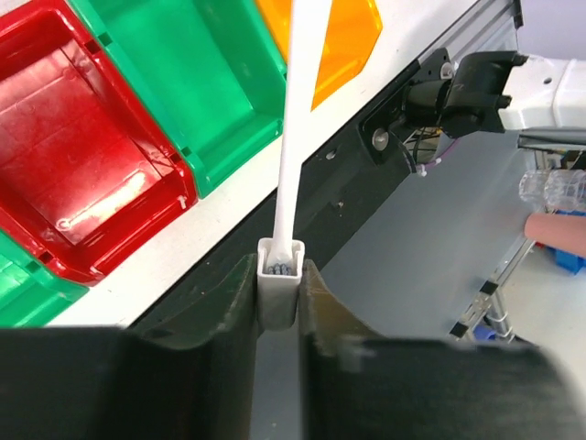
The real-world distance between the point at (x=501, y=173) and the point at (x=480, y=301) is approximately 27.2 cm.
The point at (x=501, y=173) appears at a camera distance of 71.3 cm.
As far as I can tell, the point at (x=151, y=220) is 31.1 cm from the camera.
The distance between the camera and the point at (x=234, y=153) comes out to 33.8 cm.
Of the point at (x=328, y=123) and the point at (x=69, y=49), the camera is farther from the point at (x=328, y=123).
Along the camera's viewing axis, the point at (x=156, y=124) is 26.3 cm out.
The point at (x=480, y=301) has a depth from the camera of 76.9 cm.
